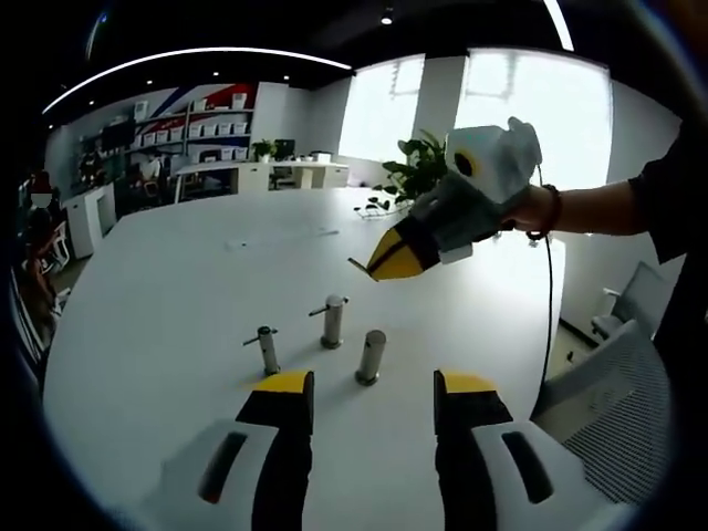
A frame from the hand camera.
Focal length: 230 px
From the camera's viewpoint, is the spot at pixel (531, 341) closer in than the spot at pixel (176, 319)? True or false?
Answer:
false
Estimate how far from the lens the spot at pixel (356, 242) is.
Answer:
58 cm
Need to know the nearer one: the spot at pixel (342, 102) or the spot at pixel (311, 95).
Answer:
the spot at pixel (342, 102)
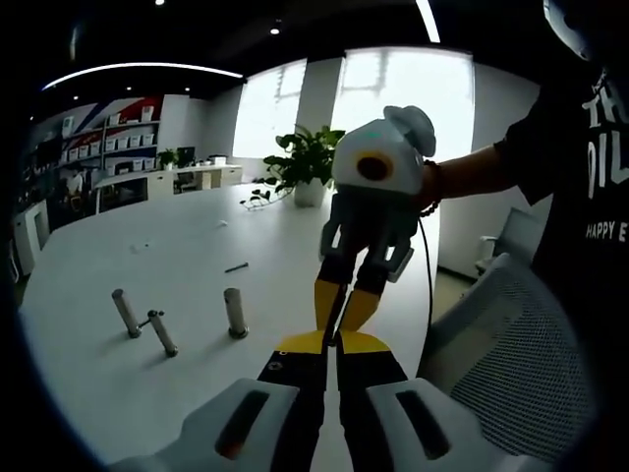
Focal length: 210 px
From the camera's viewpoint, is the spot at pixel (402, 287) closer in than the spot at pixel (331, 115)? True or false?
Answer:
true
Estimate how far from the lens the spot at pixel (372, 247) is.
Answer:
17 cm
Need to know the nearer one: the spot at pixel (221, 269) or the spot at pixel (178, 141).
Answer:
the spot at pixel (221, 269)
